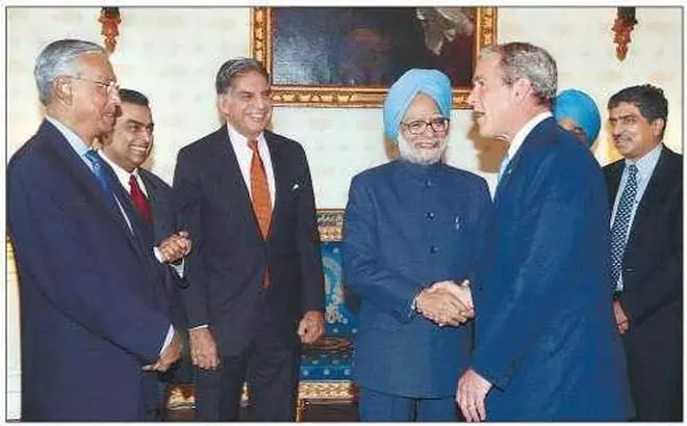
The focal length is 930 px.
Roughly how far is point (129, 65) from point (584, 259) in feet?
11.5

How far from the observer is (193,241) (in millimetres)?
3941

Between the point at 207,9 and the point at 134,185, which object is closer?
the point at 134,185

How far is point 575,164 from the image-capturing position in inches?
117

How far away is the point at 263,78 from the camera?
13.4 feet

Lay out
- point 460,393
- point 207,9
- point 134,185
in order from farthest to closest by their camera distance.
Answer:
1. point 207,9
2. point 134,185
3. point 460,393

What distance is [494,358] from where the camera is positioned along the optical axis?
2.97m

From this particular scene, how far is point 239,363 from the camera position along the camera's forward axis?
3.96m

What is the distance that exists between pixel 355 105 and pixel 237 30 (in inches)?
33.4

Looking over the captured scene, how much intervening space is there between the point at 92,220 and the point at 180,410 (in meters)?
2.38

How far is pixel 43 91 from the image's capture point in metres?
3.37

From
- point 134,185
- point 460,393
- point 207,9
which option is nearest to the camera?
point 460,393

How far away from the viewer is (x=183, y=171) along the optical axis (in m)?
4.02

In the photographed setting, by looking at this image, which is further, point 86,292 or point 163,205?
point 163,205

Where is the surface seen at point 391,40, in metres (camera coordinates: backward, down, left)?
(-5.68, -1.06, -0.30)

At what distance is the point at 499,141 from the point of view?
19.4 feet

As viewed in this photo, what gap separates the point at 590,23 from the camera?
586 cm

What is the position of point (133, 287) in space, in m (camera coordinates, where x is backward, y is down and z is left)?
(-3.28, 0.26, 0.74)

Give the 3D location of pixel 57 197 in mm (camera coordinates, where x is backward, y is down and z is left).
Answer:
(-3133, -51, 962)

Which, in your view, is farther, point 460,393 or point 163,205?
point 163,205

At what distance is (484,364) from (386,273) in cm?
63

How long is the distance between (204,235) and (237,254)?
0.16m

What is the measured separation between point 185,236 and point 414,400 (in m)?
1.18
